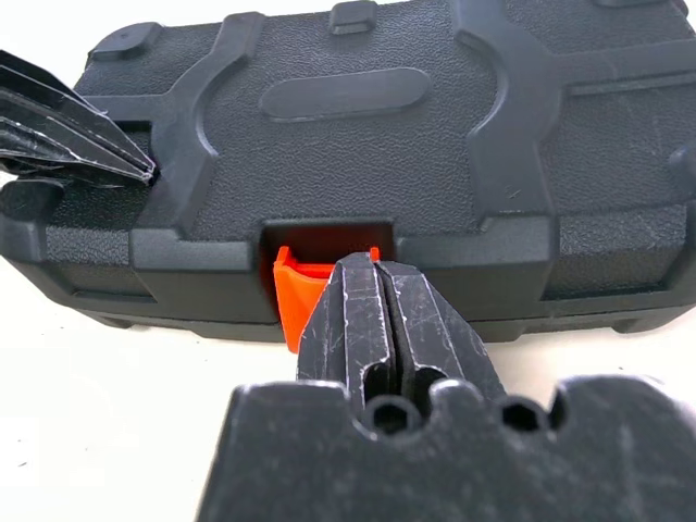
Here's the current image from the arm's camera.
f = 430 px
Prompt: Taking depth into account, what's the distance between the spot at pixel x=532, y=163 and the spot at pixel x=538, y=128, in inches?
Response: 0.6

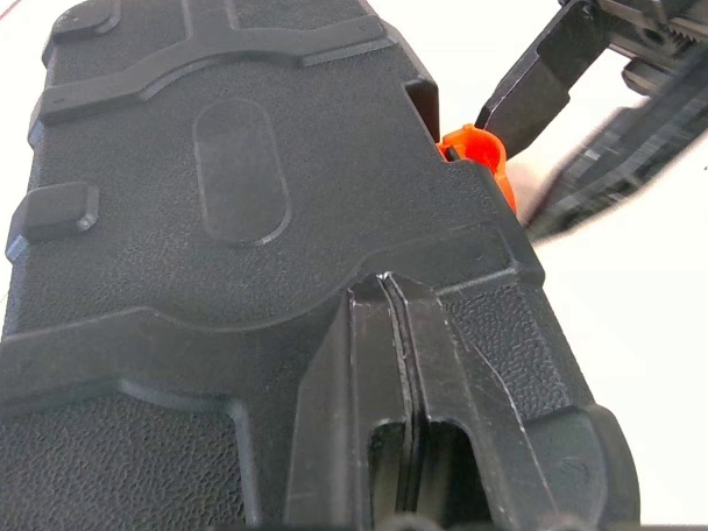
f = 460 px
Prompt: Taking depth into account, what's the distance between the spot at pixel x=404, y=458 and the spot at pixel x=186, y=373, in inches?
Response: 2.0

